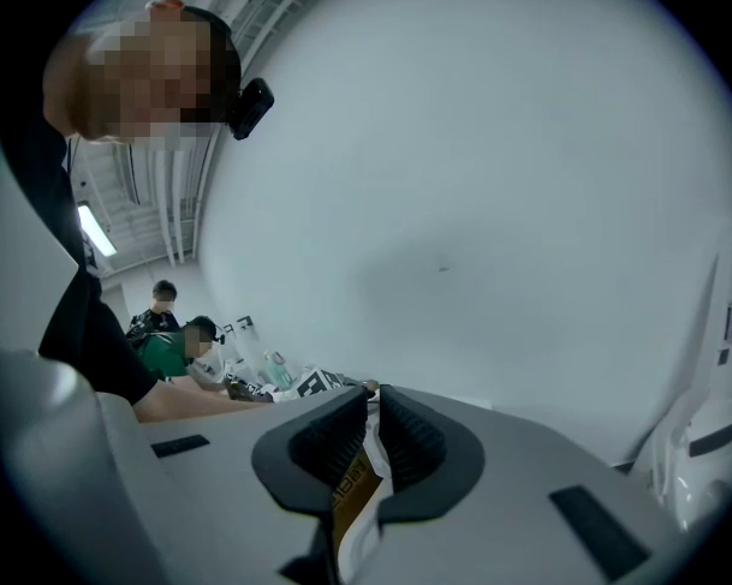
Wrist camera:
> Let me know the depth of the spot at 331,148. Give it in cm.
Estimated at 53.2 centimeters.
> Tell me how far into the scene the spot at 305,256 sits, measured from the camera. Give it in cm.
Approximately 77.1 centimeters.
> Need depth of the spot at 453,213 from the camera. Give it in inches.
The spot at 453,213 sits about 15.4 inches away.
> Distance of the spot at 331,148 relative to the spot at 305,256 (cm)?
I'd say 43.9 centimeters.
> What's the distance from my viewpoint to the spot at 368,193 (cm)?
Estimated at 50.9 centimeters.
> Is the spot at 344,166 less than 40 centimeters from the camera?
no
